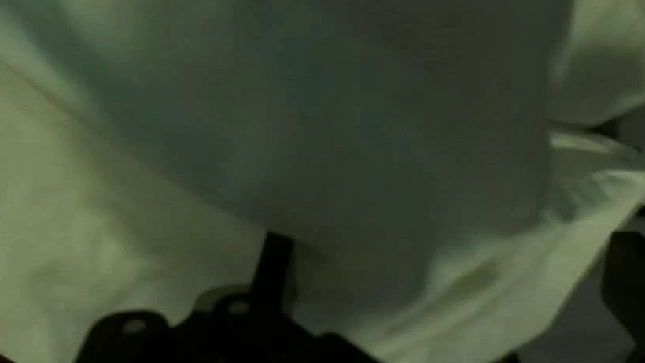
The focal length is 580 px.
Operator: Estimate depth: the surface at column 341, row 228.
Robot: 17.0cm
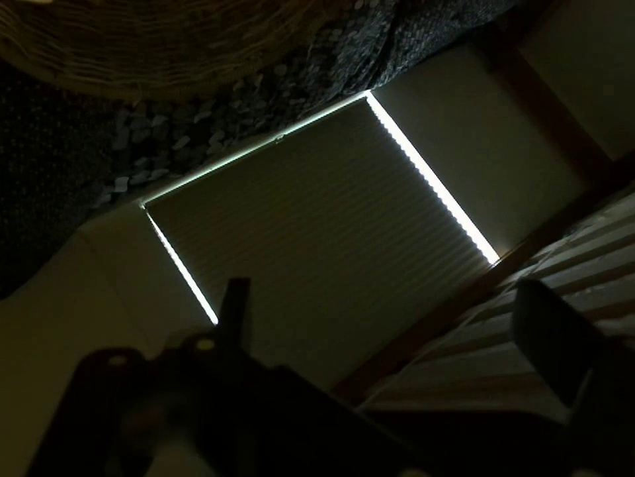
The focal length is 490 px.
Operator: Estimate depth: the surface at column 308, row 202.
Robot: 123.3cm
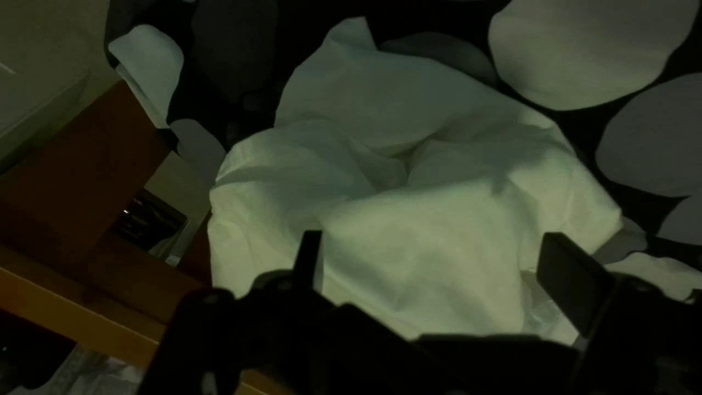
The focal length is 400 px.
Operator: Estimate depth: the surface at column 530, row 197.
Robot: 24.1cm
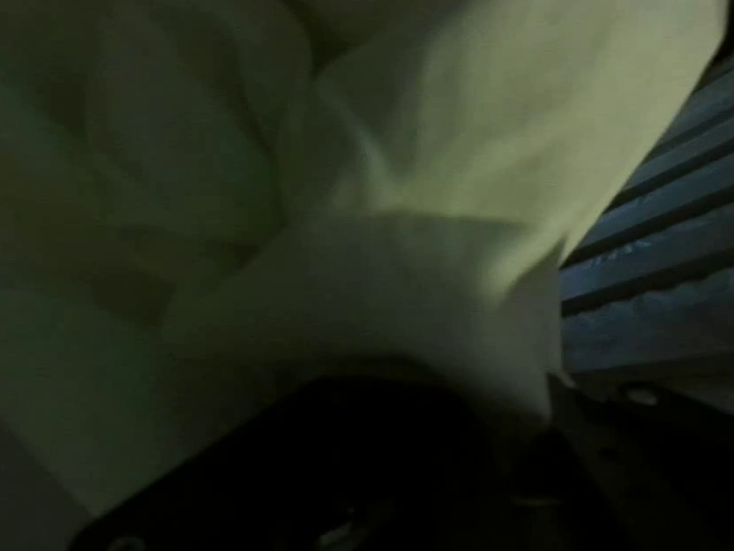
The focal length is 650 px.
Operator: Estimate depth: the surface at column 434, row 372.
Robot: 11.5cm
